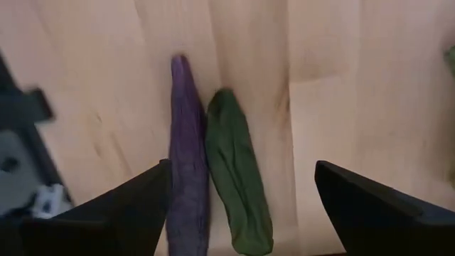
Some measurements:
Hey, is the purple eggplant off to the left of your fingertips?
yep

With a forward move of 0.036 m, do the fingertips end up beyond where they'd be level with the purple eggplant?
nope

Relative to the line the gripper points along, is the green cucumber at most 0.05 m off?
yep

